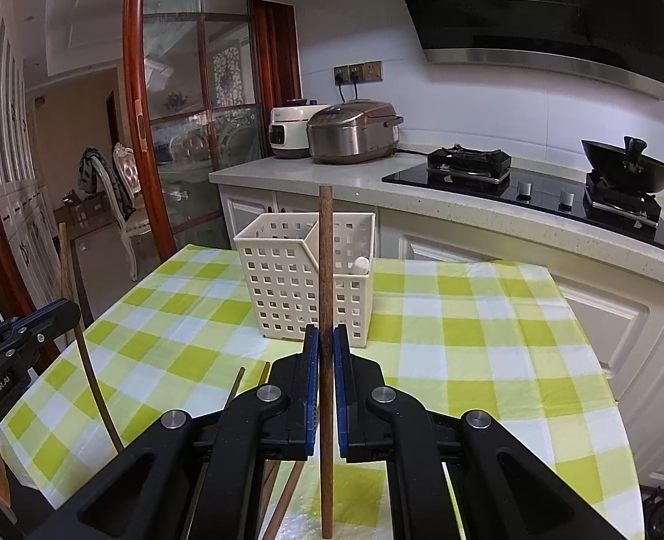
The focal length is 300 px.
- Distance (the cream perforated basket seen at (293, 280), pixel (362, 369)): 9.7 inches
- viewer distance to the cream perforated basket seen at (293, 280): 13.2 inches
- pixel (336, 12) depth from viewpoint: 40.3 inches
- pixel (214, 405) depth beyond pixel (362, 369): 7.8 inches
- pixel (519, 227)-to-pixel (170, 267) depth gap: 4.8 inches
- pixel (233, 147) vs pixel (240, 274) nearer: Pixel (240, 274)
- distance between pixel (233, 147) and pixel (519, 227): 52.5 inches
